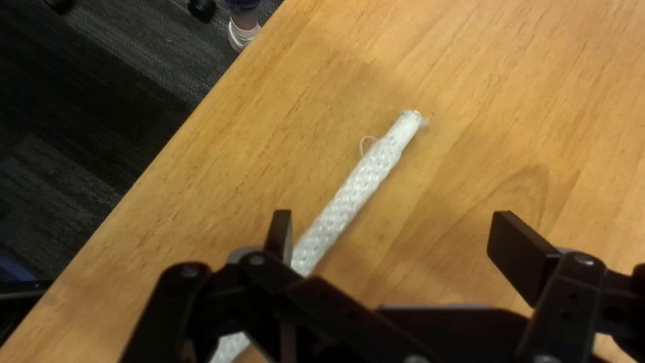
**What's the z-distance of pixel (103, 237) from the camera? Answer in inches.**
8.4 inches

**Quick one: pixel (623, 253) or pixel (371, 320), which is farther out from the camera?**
pixel (623, 253)

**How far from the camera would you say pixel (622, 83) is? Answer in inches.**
9.8 inches

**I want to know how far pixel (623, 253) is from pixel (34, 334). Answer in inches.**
13.6 inches

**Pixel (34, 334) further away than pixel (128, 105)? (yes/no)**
no

